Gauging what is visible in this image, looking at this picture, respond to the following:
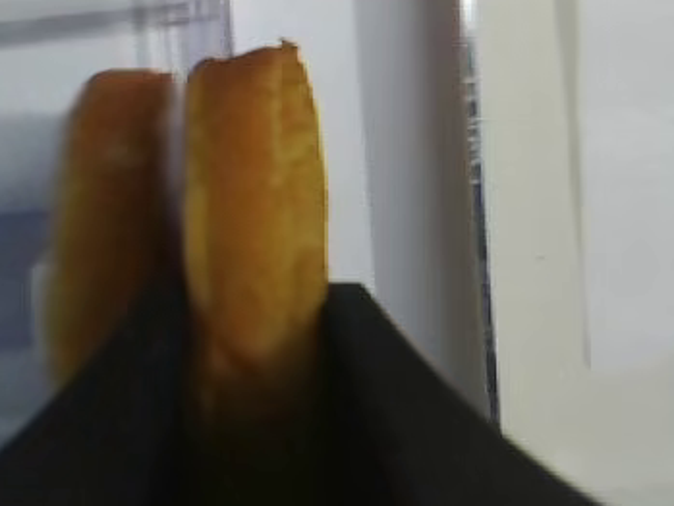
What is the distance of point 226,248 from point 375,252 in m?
0.14

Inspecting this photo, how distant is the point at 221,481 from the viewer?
111mm

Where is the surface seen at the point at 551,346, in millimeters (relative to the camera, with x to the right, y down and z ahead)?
(55, 24, 258)

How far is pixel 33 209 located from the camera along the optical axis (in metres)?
0.24

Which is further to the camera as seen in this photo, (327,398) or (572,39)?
(572,39)

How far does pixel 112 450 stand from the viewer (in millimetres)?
79

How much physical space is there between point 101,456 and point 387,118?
17.5cm

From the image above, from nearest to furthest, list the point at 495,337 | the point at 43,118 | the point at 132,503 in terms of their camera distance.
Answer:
the point at 132,503
the point at 43,118
the point at 495,337

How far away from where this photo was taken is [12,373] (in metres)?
0.24

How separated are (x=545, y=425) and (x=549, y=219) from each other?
0.178 feet

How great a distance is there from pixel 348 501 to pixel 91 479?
0.106 feet

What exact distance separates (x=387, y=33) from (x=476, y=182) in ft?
0.14

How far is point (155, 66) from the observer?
0.23 m

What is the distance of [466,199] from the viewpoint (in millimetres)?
249

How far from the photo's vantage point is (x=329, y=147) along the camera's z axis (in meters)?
0.24

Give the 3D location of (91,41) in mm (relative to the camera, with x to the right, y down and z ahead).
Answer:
(-61, -53, 229)

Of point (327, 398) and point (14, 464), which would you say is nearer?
point (14, 464)

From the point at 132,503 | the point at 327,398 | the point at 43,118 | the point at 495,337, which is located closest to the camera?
the point at 132,503

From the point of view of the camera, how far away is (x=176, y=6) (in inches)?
9.04

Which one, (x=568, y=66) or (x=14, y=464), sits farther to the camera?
(x=568, y=66)

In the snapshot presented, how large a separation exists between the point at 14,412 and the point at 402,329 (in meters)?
0.10

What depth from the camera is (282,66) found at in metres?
0.13

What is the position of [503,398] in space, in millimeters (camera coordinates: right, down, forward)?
(42, 37, 257)
